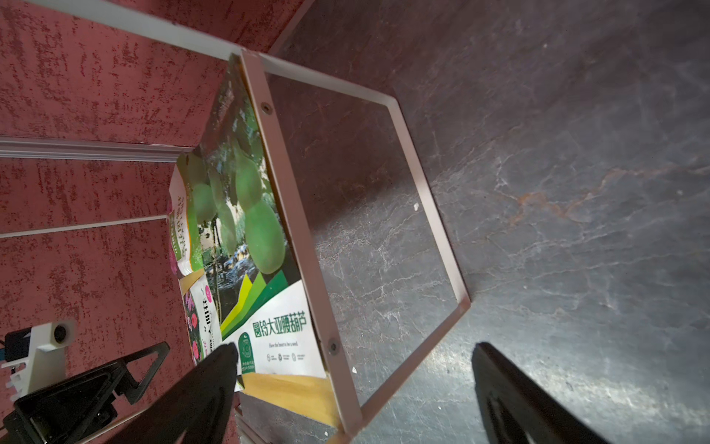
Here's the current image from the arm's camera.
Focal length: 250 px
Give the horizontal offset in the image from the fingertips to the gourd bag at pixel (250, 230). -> left: 63 mm
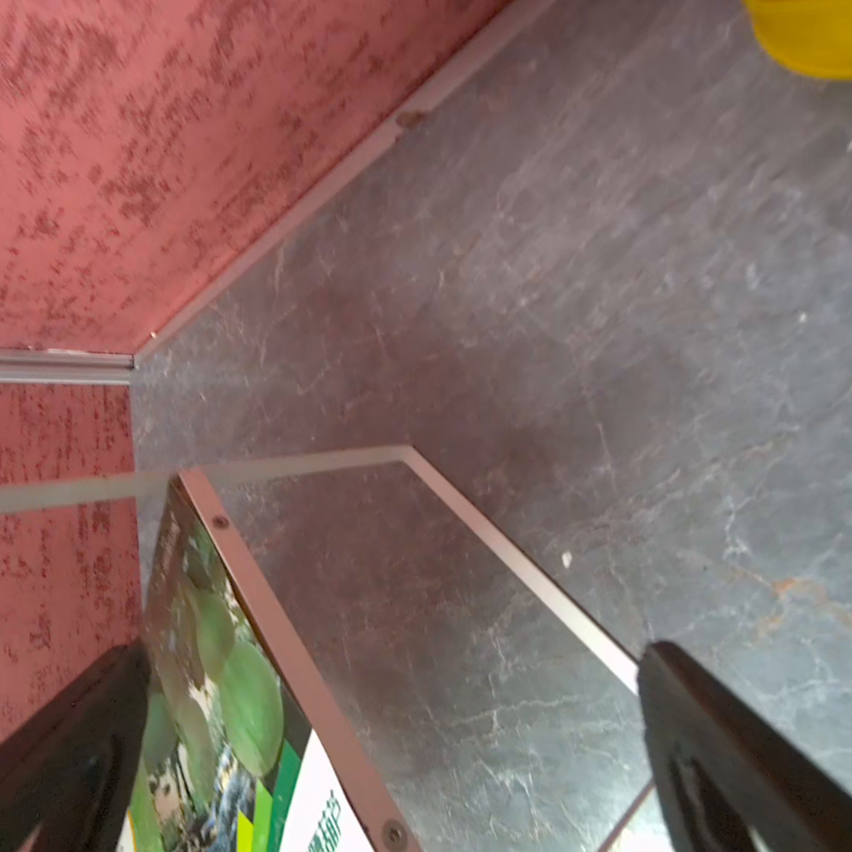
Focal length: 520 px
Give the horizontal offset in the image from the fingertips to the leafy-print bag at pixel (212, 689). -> left: 70 mm
